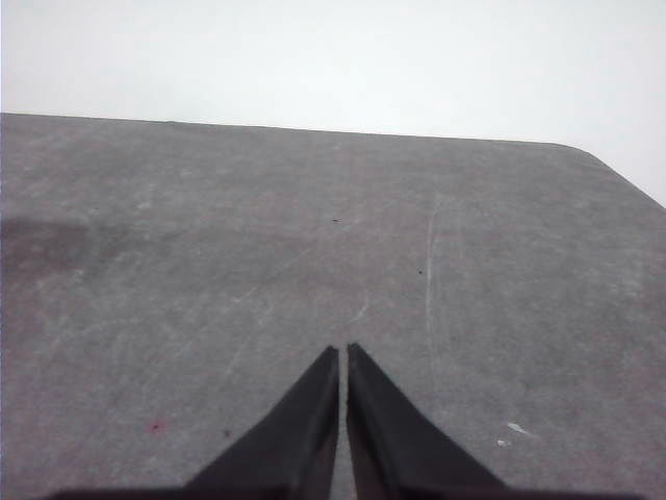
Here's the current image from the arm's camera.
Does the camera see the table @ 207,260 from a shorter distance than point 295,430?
Nope
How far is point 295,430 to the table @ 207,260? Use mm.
316 millimeters
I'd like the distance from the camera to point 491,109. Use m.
0.685 meters
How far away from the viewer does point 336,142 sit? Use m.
0.663 meters
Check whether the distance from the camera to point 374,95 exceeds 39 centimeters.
Yep
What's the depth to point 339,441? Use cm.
24.5 centimeters
